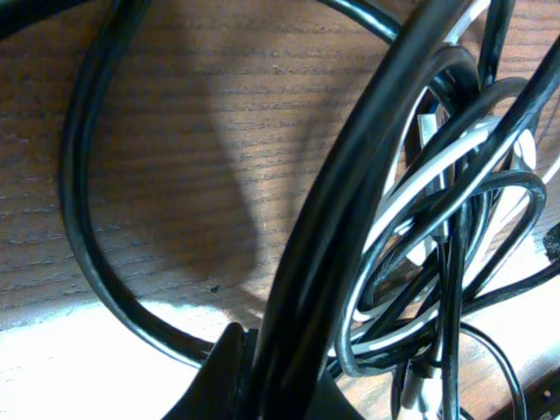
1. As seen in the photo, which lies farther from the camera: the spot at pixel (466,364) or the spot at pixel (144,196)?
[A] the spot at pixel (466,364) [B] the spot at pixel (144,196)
A
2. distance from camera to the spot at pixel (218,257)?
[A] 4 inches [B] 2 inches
A
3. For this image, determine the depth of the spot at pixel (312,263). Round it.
3 inches.
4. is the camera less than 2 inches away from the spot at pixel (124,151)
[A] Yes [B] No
B
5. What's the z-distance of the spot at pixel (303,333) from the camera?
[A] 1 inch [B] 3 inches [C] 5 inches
B
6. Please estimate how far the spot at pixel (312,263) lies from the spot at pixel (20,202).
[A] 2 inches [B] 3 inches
A
